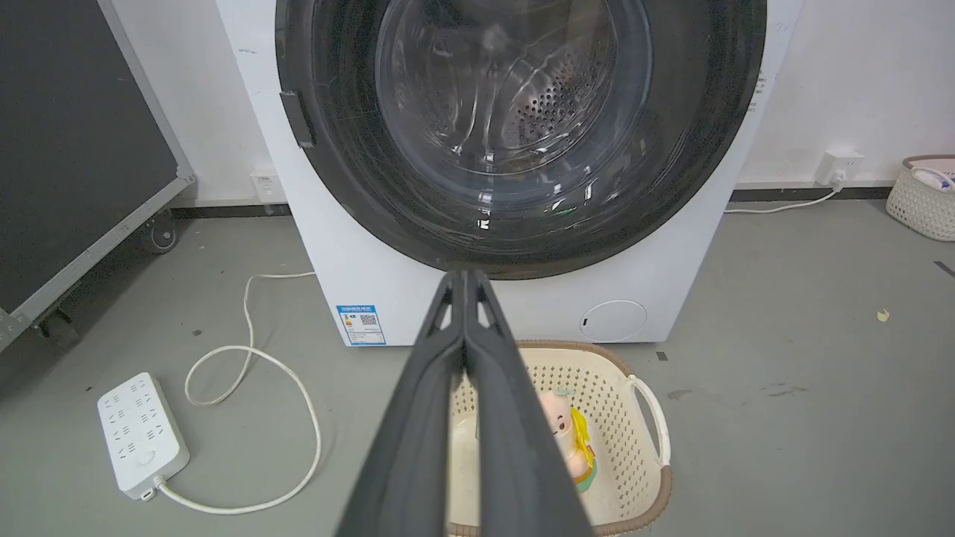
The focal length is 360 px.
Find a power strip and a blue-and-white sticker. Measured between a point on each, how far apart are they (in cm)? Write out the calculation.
Power strip: pixel (144, 438), depth ≈ 57.9 cm
Blue-and-white sticker: pixel (359, 315), depth ≈ 64.3 cm
Offset in the image plane ≈ 39.9 cm
Depth offset = 64.3 - 57.9 = 6.4 cm
Distance = sqrt(offset in the image plane^2 + depth offset^2) = sqrt(39.9^2 + 6.4^2) = 40.4 cm
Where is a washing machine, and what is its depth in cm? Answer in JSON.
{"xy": [509, 136], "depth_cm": 48.1}
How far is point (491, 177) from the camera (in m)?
0.510
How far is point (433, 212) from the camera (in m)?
0.480
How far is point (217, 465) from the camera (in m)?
0.570
